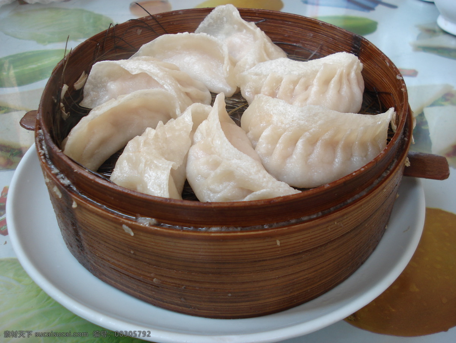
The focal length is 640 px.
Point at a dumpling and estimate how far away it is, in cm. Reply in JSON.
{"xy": [312, 139], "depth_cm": 32.8}
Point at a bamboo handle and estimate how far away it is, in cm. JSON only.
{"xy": [426, 166], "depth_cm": 35.9}
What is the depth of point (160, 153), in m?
0.319
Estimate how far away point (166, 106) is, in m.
0.358
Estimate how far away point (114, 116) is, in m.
0.352
